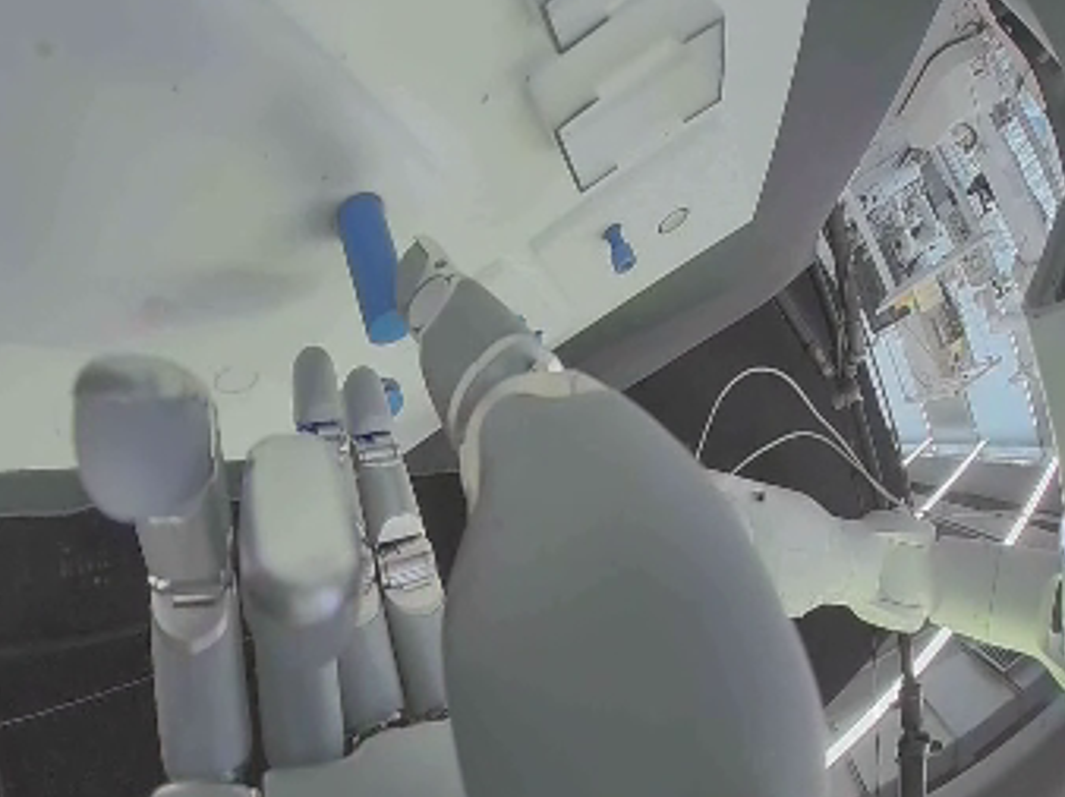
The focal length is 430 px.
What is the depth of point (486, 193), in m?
0.162
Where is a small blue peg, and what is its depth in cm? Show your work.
Pixel: (373, 269)
Edge pixels: (355, 197), (393, 340)
Apparent size = √((393 − 355)² + (340 − 197)²) = 148 px
Physical size ≈ 4.3 cm
Distance = focal length × physical size ÷ apparent size = 430 × 4.3 ÷ 148 = 12.5 cm
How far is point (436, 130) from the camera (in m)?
0.125
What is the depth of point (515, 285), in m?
0.237
